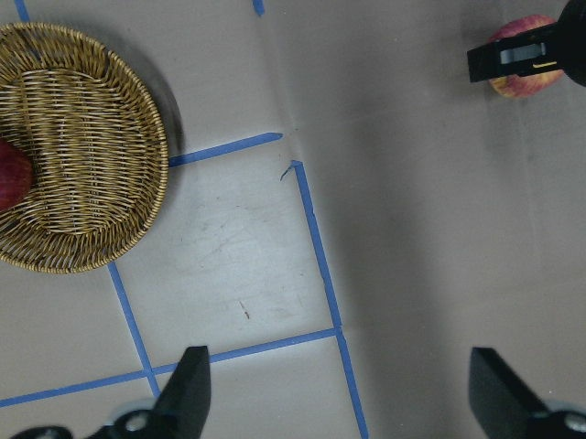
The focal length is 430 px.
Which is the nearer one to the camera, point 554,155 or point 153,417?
point 153,417

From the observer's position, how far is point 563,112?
1.452ft

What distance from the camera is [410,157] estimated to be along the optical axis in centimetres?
45.7

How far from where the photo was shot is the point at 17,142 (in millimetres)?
456

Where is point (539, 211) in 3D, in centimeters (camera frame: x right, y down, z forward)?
(26.1, -0.8, 46.7)

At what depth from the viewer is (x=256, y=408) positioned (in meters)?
0.53

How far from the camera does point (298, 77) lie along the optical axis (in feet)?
1.45

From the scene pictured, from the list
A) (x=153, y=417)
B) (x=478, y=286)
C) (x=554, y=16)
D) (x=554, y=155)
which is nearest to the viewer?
(x=153, y=417)

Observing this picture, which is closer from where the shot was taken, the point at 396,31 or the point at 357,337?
the point at 396,31

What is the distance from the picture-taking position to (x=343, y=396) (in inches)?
20.51

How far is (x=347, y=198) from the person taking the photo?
0.47 metres

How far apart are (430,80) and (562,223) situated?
0.22 metres

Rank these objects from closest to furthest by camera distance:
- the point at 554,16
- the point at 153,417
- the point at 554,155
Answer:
the point at 153,417, the point at 554,16, the point at 554,155

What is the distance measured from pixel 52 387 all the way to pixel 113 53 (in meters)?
0.41

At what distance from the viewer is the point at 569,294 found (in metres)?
0.49

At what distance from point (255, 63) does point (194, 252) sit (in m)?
0.22

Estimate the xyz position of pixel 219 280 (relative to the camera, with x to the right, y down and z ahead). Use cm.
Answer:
(-9.4, 7.1, 49.3)

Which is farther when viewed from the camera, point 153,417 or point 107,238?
point 107,238

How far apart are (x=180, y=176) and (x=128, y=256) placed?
11.3 centimetres

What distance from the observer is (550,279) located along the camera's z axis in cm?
48.4

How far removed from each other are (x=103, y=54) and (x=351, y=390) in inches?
18.02

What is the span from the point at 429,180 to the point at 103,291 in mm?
392

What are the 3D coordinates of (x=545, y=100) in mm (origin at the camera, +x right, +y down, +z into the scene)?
(252, -123, 440)
